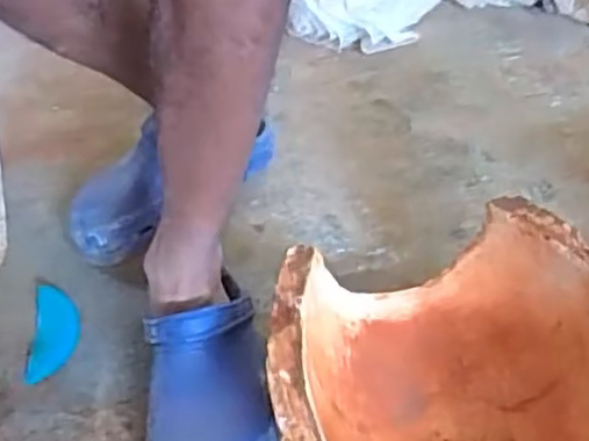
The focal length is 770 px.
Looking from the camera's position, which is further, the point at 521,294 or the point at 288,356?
the point at 521,294

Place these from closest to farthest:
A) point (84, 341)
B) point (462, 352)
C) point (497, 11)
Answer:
point (462, 352) < point (84, 341) < point (497, 11)

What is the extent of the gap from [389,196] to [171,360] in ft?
1.294

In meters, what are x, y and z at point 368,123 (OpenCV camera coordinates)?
(0.099, -0.126, 1.032)

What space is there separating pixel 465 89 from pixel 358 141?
0.214m

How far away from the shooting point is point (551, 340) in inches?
26.04

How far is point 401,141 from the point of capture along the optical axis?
3.340 ft

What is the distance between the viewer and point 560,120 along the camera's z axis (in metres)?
1.033

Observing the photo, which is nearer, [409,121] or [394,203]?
[394,203]

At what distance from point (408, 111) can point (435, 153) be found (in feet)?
0.267

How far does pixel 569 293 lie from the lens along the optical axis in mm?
659

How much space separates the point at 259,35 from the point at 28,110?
2.282ft

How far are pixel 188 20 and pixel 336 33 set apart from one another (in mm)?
677

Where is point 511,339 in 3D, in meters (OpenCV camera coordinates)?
(0.197, 0.108, 0.685)

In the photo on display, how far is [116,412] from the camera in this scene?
714mm

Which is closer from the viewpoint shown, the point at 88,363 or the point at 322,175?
the point at 88,363

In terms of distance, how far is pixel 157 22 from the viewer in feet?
1.772

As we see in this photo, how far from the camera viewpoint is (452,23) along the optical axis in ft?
4.071

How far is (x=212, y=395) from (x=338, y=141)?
1.491ft

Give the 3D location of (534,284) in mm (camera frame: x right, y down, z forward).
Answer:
(217, 58, 684)

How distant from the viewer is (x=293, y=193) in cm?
93.5

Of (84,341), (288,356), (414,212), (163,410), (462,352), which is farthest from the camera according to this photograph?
(414,212)

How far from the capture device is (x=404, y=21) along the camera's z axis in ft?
4.047
